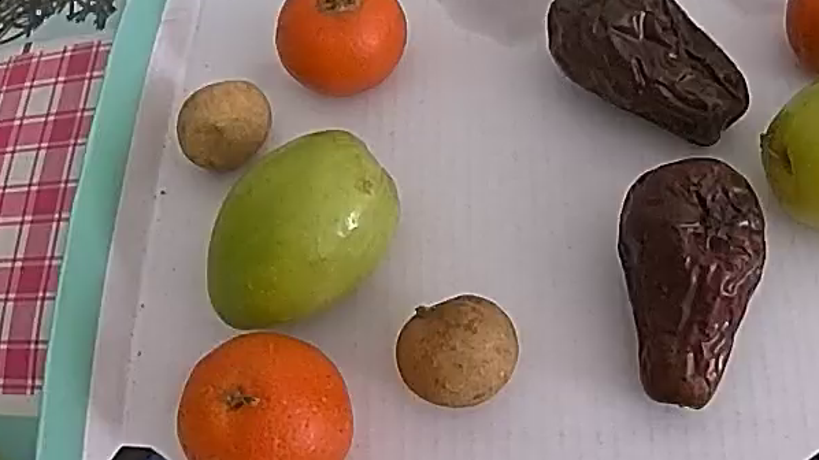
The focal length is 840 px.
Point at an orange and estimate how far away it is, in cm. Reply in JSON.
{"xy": [262, 419], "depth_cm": 16.7}
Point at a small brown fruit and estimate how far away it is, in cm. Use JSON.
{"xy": [455, 349], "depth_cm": 17.9}
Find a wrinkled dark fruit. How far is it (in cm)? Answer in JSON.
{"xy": [690, 274], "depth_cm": 17.7}
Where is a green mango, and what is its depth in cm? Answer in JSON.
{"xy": [301, 226], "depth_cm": 18.5}
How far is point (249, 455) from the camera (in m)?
0.17
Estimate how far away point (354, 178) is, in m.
0.19
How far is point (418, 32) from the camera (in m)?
0.25
